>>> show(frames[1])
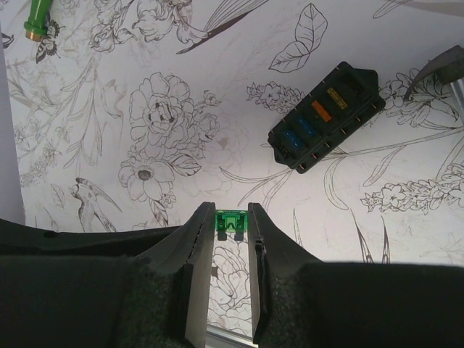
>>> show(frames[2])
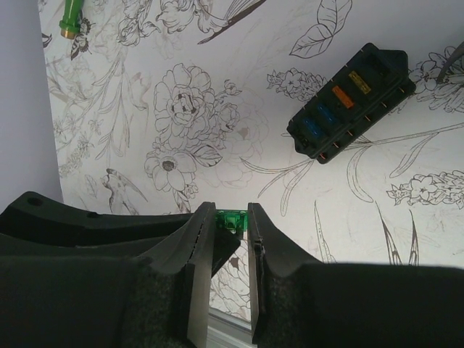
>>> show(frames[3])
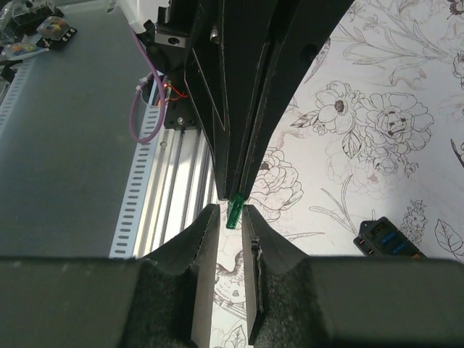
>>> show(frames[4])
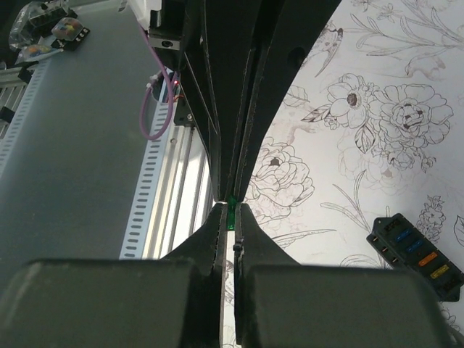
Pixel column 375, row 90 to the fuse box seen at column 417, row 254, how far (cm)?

24.9 cm

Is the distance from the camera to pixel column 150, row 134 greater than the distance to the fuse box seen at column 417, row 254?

yes

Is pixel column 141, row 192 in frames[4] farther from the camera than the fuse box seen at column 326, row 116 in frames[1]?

yes

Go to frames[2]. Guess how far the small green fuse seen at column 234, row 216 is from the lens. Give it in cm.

15.1 cm

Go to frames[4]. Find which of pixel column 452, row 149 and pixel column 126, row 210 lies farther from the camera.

pixel column 126, row 210

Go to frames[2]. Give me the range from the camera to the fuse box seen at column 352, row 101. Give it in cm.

21.1 cm

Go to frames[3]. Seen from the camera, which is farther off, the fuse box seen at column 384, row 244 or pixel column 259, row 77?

the fuse box seen at column 384, row 244

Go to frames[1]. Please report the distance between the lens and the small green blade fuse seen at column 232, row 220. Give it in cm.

14.9 cm

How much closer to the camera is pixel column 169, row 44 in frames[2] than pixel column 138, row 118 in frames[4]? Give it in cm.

18.4 cm

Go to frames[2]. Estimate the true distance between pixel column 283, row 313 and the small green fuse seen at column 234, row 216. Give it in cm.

9.6 cm

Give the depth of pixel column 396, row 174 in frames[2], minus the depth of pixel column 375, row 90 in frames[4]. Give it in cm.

-19.9 cm

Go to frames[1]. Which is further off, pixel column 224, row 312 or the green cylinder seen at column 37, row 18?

the green cylinder seen at column 37, row 18

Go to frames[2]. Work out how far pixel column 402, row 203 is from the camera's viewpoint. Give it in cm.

23.2 cm

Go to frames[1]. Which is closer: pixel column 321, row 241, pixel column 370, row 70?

pixel column 370, row 70

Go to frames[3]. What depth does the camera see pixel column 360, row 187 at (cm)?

39.4 cm

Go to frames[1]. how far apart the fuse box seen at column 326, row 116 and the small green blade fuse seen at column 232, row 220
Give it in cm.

12.8 cm

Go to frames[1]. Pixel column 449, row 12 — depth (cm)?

21.0 cm

